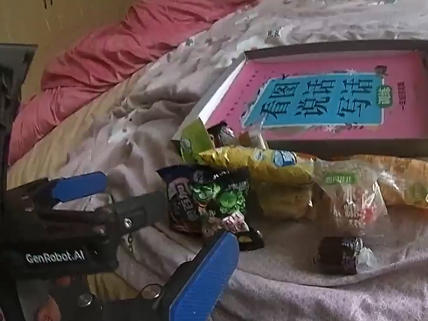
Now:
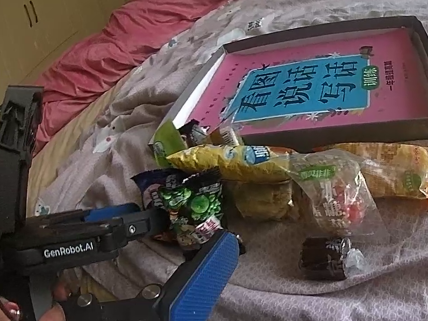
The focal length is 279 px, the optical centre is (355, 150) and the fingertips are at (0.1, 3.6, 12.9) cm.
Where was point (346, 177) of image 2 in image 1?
[365, 184]
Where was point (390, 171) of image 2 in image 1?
[401, 182]
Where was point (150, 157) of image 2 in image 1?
[172, 152]
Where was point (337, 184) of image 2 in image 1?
[356, 190]
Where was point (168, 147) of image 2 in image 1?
[195, 144]
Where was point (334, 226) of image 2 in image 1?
[351, 226]
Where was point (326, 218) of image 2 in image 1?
[345, 218]
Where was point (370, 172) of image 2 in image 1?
[384, 181]
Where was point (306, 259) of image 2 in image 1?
[323, 254]
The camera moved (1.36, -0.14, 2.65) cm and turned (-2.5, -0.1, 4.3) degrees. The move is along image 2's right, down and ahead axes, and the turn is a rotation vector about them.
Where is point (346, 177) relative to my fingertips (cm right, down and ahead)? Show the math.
Same point in image 1: (365, 184)
Lens distortion: small
Corrected for the turn = (365, 184) rotated by (2.5, 0.1, -4.3) degrees = (367, 171)
Parallax in x = 367 − 346 = 21 px
Pixels from centre = 367 − 355 = 12 px
Depth = (focal length × move right − pixels from centre × move ahead) / parallax = (279 × 1.36 − 12 × 2.65) / 21 = (379.44 − 31.8) / 21 = 347.64 / 21 = 16.6 cm
Right of the camera = (x − centre x) × depth / focal length = (346 − 355) × 16.6 / 279 = -0.5 cm
Down from the camera = (y − centre y) × depth / focal length = (177 − 150) × 16.6 / 279 = 1.6 cm
Offset = (right, down, depth) − fingertips = (-0.5, 1.6, 16.6) − (0.1, 3.6, 12.9) = (-0.6, -2.0, 3.7) cm
Between the fingers? no
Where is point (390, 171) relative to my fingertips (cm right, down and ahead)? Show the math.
Same point in image 1: (401, 182)
Lens distortion: small
Corrected for the turn = (401, 182) rotated by (2.5, 0.1, -4.3) degrees = (403, 166)
Parallax in x = 403 − 390 = 13 px
Pixels from centre = 403 − 355 = 48 px
Depth = (focal length × move right − pixels from centre × move ahead) / parallax = (279 × 1.36 − 48 × 2.65) / 13 = (379.44 − 127.2) / 13 = 252.24 / 13 = 19.4 cm
Right of the camera = (x − centre x) × depth / focal length = (390 − 355) × 19.4 / 279 = 2.4 cm
Down from the camera = (y − centre y) × depth / focal length = (171 − 150) × 19.4 / 279 = 1.5 cm
Offset = (right, down, depth) − fingertips = (2.4, 1.5, 19.4) − (0.1, 3.6, 12.9) = (2.3, -2.1, 6.5) cm
Between the fingers? no
